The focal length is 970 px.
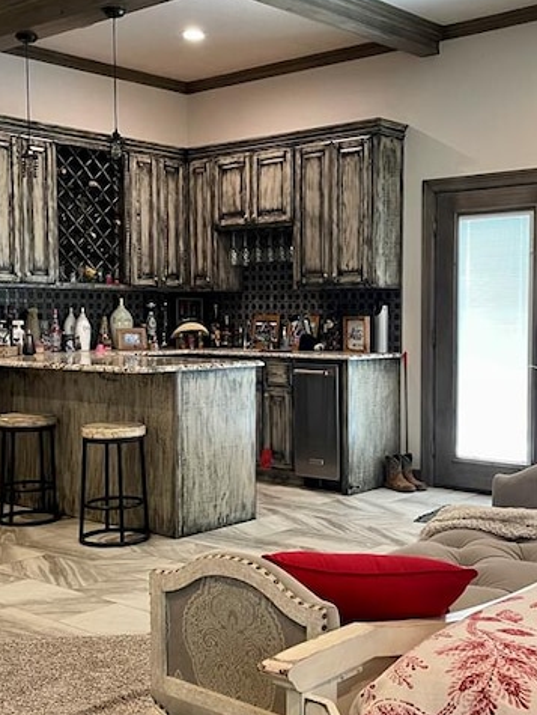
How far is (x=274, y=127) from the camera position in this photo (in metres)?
7.91

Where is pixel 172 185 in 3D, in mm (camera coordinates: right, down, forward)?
(-803, -1434, 8181)

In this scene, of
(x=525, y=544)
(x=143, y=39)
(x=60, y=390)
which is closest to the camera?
(x=525, y=544)

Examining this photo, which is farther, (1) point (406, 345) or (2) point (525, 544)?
(1) point (406, 345)

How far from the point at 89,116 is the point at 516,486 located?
200 inches

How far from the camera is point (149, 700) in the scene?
10.3 feet

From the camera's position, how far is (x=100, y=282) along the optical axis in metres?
7.67

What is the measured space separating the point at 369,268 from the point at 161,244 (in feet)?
6.54

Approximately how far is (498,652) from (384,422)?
17.8ft

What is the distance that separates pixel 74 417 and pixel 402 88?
3.35 m

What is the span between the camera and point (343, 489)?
6749mm

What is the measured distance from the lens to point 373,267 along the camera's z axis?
6.91m

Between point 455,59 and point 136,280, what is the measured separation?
2.99m

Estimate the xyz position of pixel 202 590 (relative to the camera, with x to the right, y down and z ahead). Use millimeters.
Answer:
(-152, 538, 2240)

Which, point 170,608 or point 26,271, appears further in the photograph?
point 26,271

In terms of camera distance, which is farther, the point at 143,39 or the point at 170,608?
the point at 143,39

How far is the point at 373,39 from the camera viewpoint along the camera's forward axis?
21.3 feet

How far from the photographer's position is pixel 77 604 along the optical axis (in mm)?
4226

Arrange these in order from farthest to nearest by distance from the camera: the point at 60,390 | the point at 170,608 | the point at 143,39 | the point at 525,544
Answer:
1. the point at 143,39
2. the point at 60,390
3. the point at 525,544
4. the point at 170,608

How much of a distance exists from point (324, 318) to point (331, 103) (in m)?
1.66

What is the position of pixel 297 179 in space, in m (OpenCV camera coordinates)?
(0.22, -1.33, 7.33)

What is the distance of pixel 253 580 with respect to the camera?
207 centimetres

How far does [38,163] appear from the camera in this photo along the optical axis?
23.3 ft
